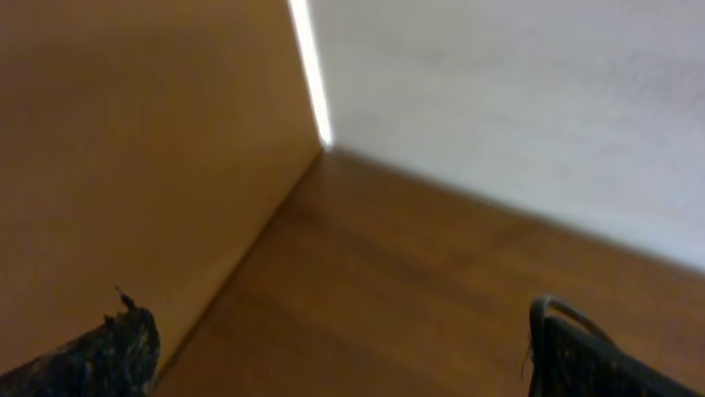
Can you tell me whether point (566, 222) or point (88, 67) is closer to the camera?
(1) point (566, 222)
(2) point (88, 67)
Answer: 2
Report the depth value at point (238, 191).
(1) 287 mm
(2) 63 mm
(3) 134 mm
Answer: 1
camera to point (92, 284) longer than camera to point (688, 316)?
(1) Yes
(2) No
Answer: 2
From where this photo was taken, how far away is point (168, 149)?
(1) 127 mm
(2) 223 mm
Answer: 2
Please tell me the depth of point (214, 282) as seen from the camera.
(1) 292 mm
(2) 183 mm
Answer: 1
